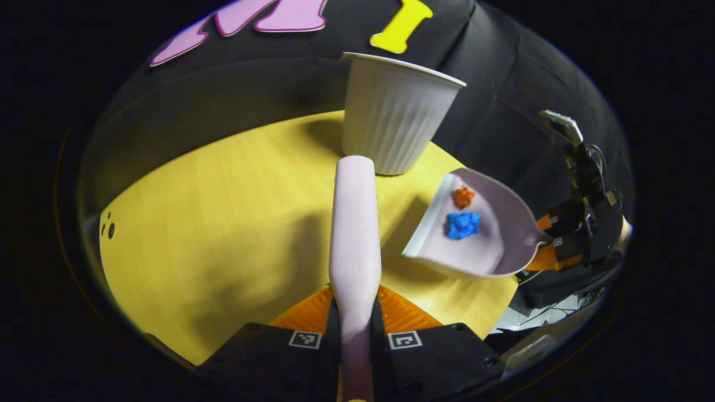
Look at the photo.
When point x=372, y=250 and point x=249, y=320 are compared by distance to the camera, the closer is point x=372, y=250.
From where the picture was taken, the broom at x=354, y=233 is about 0.121 m away.
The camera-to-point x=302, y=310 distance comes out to 0.094 m.
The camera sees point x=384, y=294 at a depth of 0.119 m.
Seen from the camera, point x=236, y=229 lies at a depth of 0.209 m.
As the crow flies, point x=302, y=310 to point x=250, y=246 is 0.148 m.
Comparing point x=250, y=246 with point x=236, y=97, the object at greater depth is point x=236, y=97.
